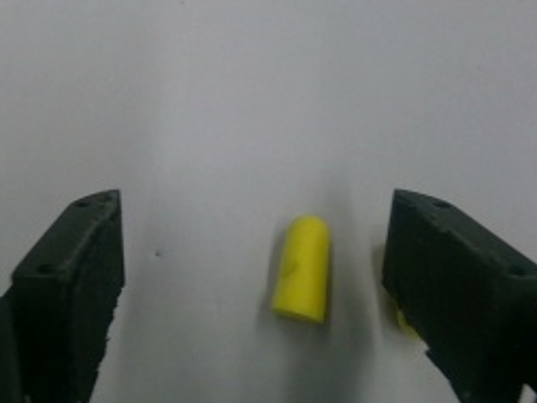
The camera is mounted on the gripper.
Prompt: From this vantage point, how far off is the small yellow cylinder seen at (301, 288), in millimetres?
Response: Its depth is about 107 mm.

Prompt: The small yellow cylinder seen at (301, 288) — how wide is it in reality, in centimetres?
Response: That'd be about 1.1 cm.

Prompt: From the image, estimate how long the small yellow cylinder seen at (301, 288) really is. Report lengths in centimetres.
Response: I'd say 2.5 cm.

